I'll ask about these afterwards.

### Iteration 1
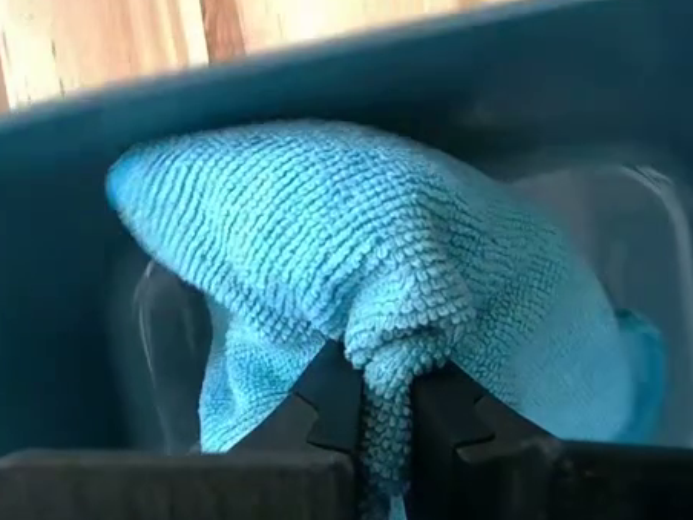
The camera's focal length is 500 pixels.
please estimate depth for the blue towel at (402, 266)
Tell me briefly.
The blue towel at (402, 266) sits about 0.088 m away.
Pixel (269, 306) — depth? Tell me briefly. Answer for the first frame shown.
0.100 m or so.

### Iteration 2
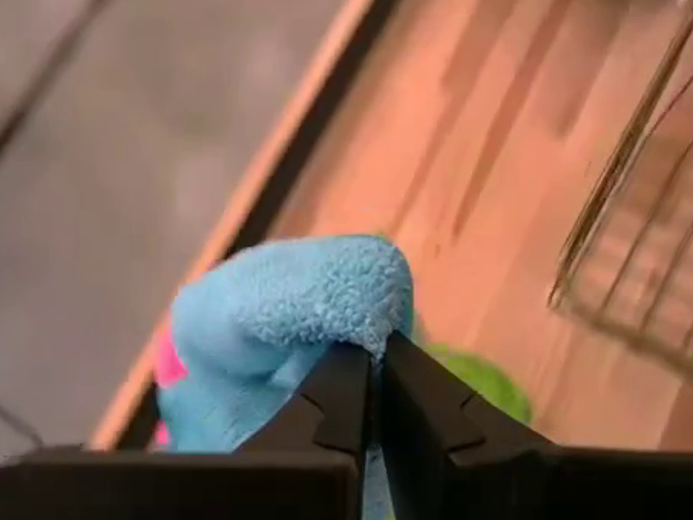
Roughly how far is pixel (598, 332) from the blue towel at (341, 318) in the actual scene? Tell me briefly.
They're about 0.324 m apart.
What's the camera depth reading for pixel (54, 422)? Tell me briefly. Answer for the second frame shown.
Pixel (54, 422) sits about 1.266 m away.
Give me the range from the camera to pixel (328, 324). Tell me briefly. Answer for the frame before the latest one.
The camera is 0.094 m from pixel (328, 324).
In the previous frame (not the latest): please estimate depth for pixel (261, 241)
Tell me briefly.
0.096 m.
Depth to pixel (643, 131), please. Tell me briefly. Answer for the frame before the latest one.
Roughly 0.184 m from the viewpoint.
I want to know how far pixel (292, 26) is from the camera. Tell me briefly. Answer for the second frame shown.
That's 1.519 m.
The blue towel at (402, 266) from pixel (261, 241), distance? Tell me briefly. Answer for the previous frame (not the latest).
Around 0.028 m.
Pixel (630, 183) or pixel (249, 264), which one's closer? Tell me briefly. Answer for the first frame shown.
Pixel (249, 264) is in front.
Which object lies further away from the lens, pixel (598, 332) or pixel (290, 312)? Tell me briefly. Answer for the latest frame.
Pixel (598, 332), it's more distant.
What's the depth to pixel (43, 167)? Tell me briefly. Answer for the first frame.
About 0.110 m from the camera.
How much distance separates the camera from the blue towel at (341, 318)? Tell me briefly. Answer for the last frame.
Looks like 0.096 m.
